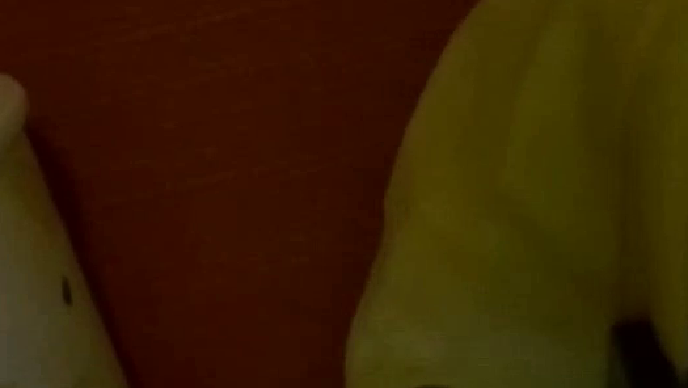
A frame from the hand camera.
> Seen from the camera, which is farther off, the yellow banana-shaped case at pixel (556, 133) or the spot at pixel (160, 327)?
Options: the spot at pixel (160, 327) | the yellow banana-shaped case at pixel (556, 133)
the spot at pixel (160, 327)
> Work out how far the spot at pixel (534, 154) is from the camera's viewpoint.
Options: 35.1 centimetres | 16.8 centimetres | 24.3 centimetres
16.8 centimetres
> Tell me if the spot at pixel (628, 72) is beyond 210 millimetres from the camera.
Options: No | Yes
No
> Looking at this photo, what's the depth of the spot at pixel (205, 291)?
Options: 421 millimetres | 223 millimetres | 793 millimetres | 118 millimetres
223 millimetres
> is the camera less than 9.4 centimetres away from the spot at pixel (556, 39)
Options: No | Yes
No
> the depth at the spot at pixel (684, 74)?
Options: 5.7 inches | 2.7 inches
5.7 inches
